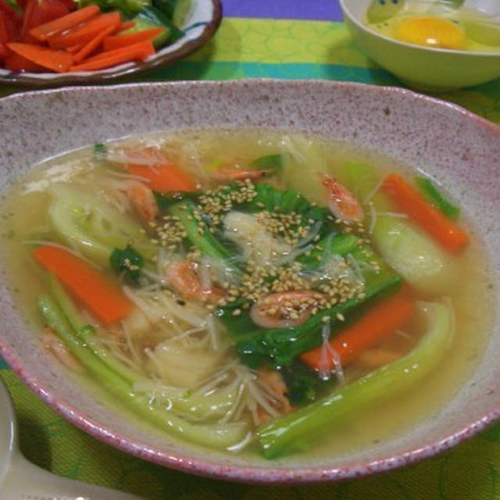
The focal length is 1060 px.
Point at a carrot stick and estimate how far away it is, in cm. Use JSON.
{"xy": [364, 332], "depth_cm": 43.6}
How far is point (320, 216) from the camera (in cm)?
48.6
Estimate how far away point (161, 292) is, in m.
0.448
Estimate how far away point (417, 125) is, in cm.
51.7
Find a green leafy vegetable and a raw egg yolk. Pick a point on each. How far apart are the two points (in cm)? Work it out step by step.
Green leafy vegetable: at (129, 394), depth ≈ 39.9 cm
Raw egg yolk: at (430, 33), depth ≈ 62.6 cm
Gap in the image plane ≈ 23.7 cm
Depth gap = 62.6 - 39.9 = 22.7 cm
Total distance = sqrt(gap in the image plane^2 + depth gap^2) = sqrt(23.7^2 + 22.7^2) = 32.8 cm
